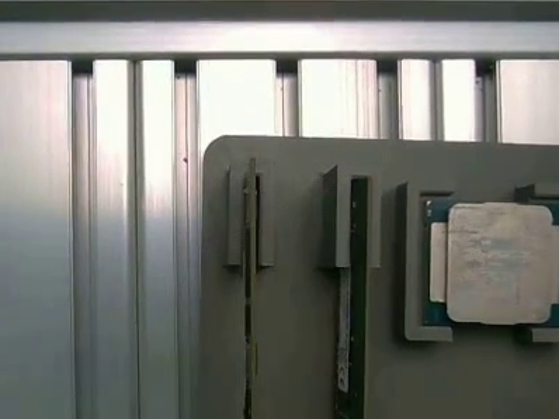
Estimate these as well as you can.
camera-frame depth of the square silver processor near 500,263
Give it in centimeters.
20 centimeters.
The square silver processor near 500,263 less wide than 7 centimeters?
Yes.
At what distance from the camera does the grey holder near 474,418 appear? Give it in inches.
8 inches.
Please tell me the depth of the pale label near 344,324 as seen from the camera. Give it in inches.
8 inches.
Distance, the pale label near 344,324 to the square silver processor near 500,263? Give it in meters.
0.06 meters.
